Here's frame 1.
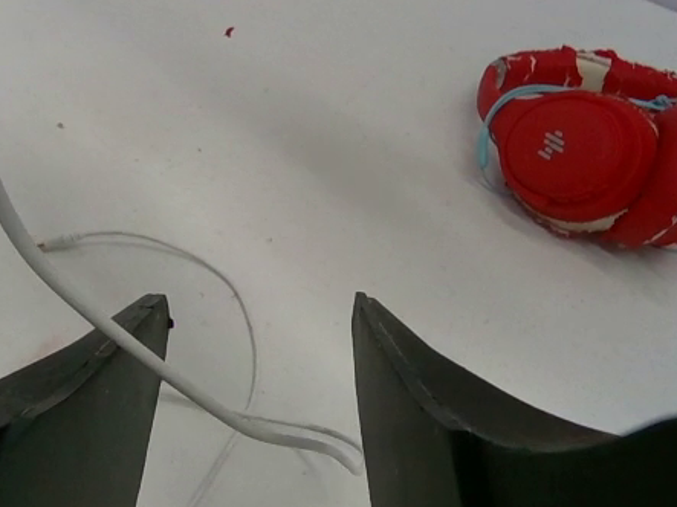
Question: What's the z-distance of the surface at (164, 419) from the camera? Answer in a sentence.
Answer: The z-distance from the camera to the surface at (164, 419) is 28.5 cm.

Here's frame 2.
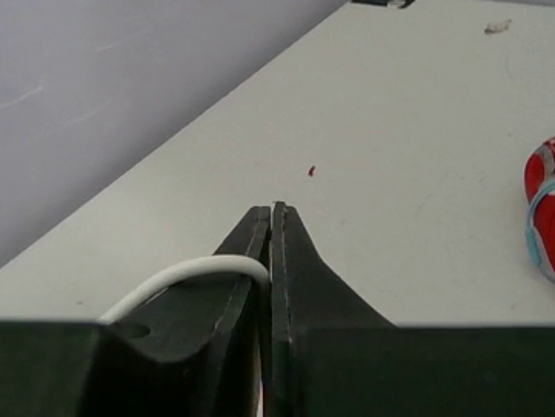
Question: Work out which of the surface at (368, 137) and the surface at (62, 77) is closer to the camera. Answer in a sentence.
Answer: Of the surface at (368, 137) and the surface at (62, 77), the camera is closer to the surface at (368, 137).

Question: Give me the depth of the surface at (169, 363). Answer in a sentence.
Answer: Looking through the camera, the surface at (169, 363) is about 4.1 cm away.

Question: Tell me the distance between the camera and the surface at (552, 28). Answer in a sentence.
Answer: The surface at (552, 28) appears at a camera distance of 60.5 cm.

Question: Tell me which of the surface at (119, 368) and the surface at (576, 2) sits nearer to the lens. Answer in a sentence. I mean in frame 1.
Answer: Of the surface at (119, 368) and the surface at (576, 2), nearest the camera position is the surface at (119, 368).

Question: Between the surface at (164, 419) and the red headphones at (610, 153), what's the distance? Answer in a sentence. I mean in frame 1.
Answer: Measured point to point, the surface at (164, 419) and the red headphones at (610, 153) are 27.0 cm apart.

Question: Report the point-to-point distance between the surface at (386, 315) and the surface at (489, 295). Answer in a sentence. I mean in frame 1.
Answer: A straight line from the surface at (386, 315) to the surface at (489, 295) would be 23.0 cm long.

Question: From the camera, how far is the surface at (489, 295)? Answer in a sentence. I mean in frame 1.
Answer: From where the picture was taken, the surface at (489, 295) is about 34.8 cm away.

